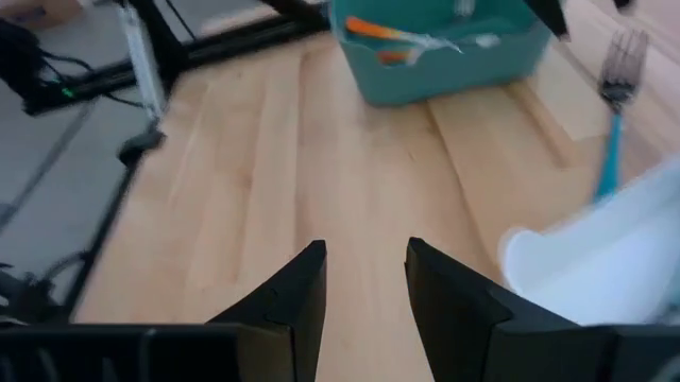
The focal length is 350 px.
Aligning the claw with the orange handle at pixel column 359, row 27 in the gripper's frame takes 1.3 cm right and 9.4 cm up.
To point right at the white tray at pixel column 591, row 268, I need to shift 14.1 cm right and 5.8 cm down.
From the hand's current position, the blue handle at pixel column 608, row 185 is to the right.
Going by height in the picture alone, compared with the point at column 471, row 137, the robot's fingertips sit lower.
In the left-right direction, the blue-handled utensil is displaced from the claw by 25.0 cm right.
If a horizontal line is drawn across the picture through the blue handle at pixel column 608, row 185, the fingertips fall below it.
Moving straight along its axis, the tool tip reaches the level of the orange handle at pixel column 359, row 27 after 32.5 cm.
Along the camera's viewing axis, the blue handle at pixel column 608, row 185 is 23.7 cm out.
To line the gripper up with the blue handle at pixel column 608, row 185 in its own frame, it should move 17.8 cm right and 2.3 cm down.
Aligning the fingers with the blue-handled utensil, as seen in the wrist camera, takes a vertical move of 5.8 cm up.
